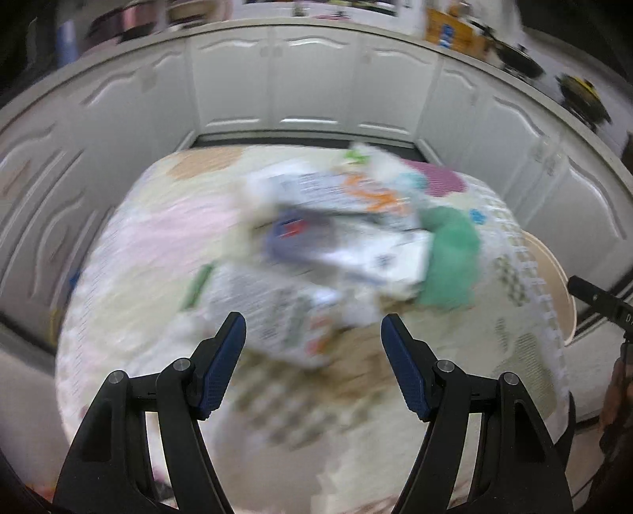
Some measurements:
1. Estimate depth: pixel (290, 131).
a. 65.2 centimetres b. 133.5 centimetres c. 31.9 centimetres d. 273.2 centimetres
b
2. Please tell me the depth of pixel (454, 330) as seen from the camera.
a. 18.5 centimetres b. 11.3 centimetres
a
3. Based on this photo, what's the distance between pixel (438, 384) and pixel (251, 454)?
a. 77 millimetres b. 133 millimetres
b
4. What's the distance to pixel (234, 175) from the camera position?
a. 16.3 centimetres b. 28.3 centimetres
b
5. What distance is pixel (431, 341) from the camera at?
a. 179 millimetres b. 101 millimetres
a
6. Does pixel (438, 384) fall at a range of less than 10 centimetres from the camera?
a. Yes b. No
a
